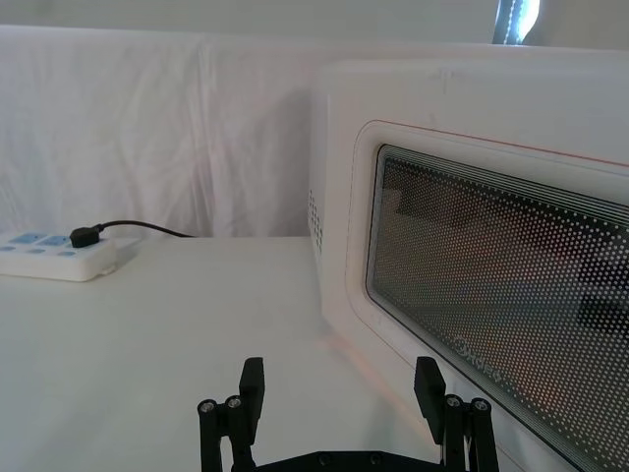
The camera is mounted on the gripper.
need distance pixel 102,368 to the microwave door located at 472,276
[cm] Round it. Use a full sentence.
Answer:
Between pixel 102,368 and the microwave door located at 472,276, the distance is 31 cm.
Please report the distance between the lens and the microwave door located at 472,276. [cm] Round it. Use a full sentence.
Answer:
The range from the camera to the microwave door located at 472,276 is 23 cm.
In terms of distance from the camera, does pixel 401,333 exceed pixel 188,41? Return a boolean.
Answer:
false
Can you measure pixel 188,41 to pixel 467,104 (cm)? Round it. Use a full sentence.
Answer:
distance from pixel 188,41 to pixel 467,104 is roughly 52 cm
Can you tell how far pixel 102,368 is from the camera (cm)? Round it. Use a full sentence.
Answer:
Pixel 102,368 sits 33 cm from the camera.
